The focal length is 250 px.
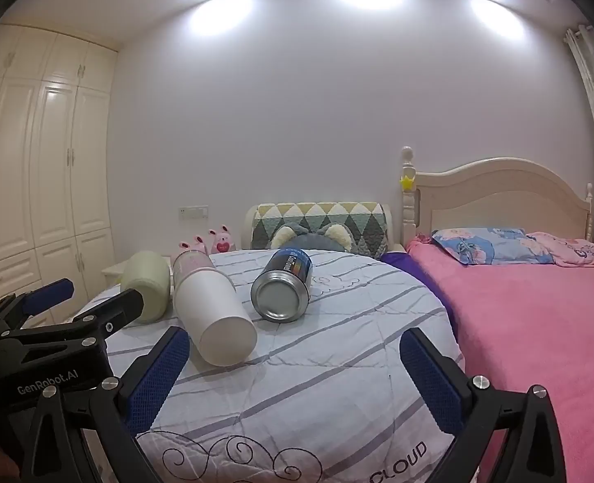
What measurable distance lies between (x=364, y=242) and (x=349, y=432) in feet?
3.45

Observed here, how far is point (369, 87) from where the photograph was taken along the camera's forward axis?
118.0cm

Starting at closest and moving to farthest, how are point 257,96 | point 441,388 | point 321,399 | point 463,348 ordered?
point 441,388 → point 321,399 → point 463,348 → point 257,96

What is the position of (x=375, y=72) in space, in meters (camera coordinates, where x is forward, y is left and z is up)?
(1.151, -0.442, 0.965)

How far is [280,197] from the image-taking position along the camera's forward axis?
1409 millimetres

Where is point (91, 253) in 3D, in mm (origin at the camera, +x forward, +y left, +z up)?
(1538, 1648, -64)

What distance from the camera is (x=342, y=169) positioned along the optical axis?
1.31 m

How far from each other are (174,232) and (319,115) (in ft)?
3.96

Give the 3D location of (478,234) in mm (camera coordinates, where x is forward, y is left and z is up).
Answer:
(1030, -905, 50)

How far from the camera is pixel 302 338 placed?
9.27 inches

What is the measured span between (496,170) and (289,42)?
143.2 cm

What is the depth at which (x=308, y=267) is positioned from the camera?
32.3 centimetres

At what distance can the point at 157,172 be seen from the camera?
5.102 feet

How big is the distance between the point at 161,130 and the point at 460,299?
1.94m

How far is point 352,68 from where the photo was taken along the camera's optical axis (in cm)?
117.4

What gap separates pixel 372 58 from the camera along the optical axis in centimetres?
113.3

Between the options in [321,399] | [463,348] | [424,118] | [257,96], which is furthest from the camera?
[257,96]

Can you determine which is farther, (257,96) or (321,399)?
(257,96)

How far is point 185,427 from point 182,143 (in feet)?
5.59

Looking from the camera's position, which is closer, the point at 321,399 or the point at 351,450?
the point at 351,450

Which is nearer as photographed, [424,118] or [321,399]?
[321,399]

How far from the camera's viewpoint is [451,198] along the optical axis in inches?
45.97

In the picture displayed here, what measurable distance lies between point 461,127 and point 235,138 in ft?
4.36
